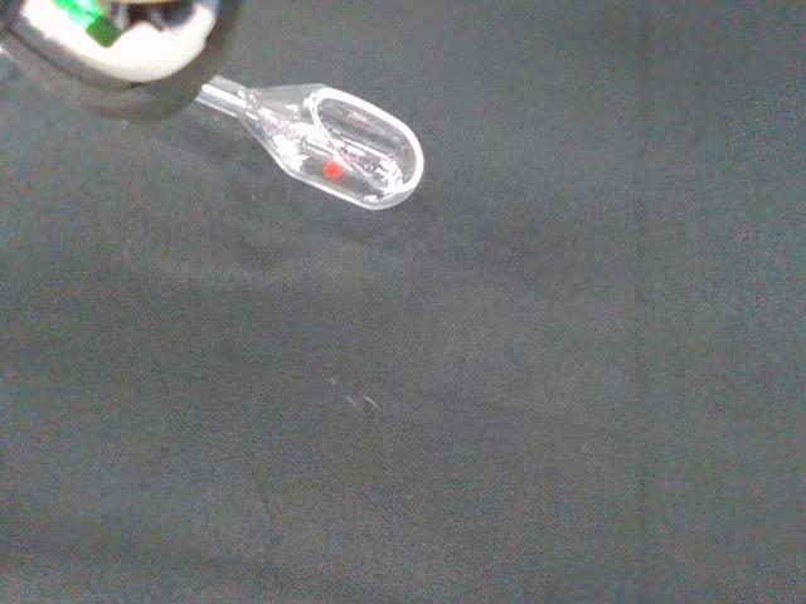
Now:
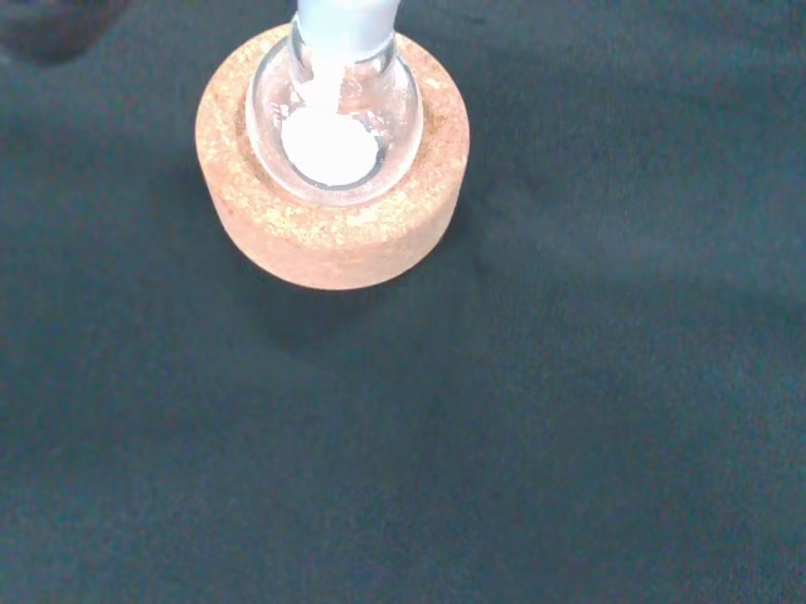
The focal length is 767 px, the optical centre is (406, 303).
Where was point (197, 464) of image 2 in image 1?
out of view
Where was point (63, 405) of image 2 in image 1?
out of view
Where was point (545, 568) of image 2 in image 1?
out of view
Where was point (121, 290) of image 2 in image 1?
out of view
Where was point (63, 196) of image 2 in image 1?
out of view
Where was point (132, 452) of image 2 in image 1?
out of view
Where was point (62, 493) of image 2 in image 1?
out of view
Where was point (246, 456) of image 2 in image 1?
out of view
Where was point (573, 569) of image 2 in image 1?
out of view
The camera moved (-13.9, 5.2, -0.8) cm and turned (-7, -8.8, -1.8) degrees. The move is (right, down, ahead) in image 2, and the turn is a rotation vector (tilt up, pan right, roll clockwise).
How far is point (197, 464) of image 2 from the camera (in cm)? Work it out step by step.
Match in image 1: out of view, so can't triangulate
Depth ≈ 21.1 cm
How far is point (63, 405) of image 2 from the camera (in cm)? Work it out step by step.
Match in image 1: out of view, so can't triangulate
Depth ≈ 21.4 cm
